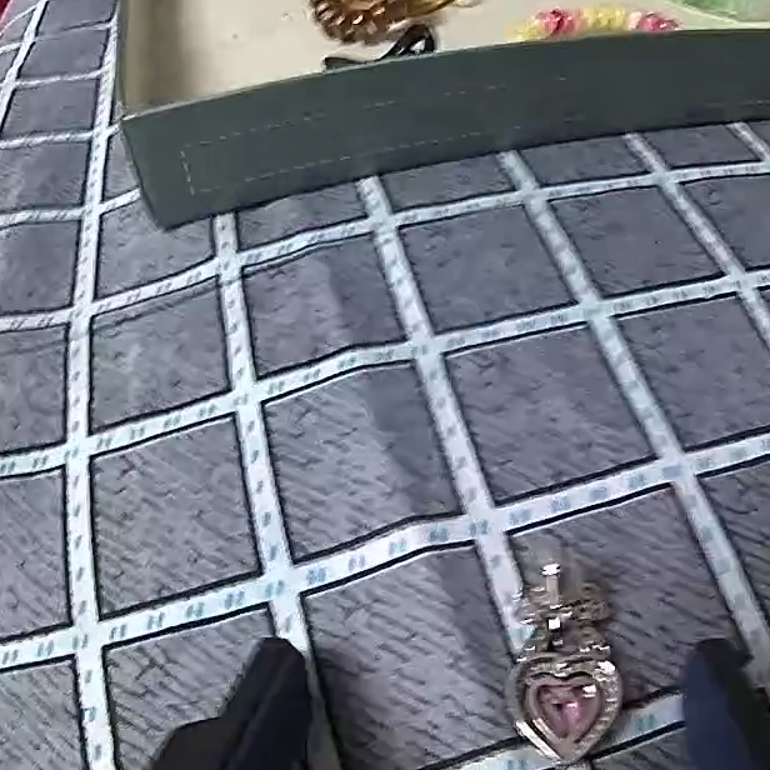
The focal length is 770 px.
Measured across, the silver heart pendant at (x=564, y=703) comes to 0.018 m.
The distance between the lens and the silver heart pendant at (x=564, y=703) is 0.123 m.
